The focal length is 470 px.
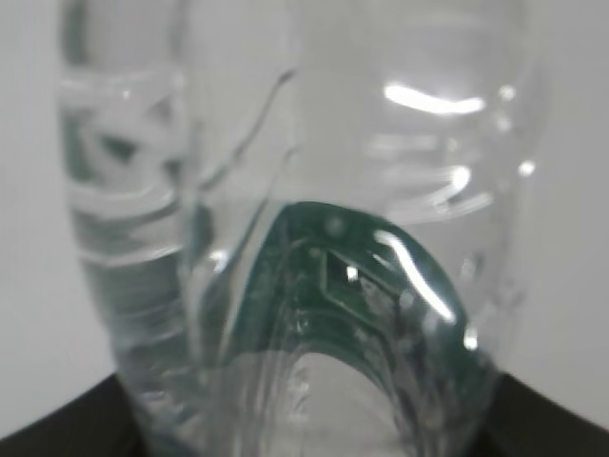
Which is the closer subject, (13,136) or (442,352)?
(442,352)

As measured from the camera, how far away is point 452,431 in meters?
0.077

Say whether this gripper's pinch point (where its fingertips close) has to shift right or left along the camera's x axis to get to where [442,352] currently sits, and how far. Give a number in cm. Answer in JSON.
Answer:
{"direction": "right", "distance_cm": 2.6}

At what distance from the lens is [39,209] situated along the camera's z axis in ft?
1.045

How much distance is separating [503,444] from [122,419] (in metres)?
0.052

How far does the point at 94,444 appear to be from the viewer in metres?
0.061

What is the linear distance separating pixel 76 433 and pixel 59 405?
1.135ft

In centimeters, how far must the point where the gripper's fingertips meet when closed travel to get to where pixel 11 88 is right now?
26.6

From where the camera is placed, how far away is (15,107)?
29.3cm

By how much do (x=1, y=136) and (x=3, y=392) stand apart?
0.161 metres

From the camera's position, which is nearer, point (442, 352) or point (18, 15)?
point (442, 352)

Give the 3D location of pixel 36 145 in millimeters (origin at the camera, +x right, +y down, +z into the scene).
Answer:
(-179, -44, 312)

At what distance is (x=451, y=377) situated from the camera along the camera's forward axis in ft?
0.259

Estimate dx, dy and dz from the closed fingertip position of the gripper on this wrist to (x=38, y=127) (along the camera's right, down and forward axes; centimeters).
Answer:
(-17.7, -8.1, 19.1)

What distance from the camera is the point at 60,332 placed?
1.141 ft

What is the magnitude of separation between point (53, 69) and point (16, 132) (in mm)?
56

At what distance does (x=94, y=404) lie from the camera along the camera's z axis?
7.2 centimetres

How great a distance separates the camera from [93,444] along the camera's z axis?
61mm

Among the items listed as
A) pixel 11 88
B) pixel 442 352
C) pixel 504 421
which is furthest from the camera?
pixel 11 88

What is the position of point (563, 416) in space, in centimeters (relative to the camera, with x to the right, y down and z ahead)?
(3.7, 3.0, 6.8)

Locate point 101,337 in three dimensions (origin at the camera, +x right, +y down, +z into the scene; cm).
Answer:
(-17.3, 10.6, 39.7)

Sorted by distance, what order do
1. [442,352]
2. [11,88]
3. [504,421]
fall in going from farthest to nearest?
1. [11,88]
2. [442,352]
3. [504,421]

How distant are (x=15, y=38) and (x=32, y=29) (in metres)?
0.017

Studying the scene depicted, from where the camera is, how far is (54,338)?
0.342 m

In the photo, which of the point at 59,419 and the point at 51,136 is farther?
the point at 51,136

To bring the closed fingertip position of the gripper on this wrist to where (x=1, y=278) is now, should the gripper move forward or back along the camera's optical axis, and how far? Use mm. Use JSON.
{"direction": "forward", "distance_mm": 170}

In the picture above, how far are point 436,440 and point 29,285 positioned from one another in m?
0.310
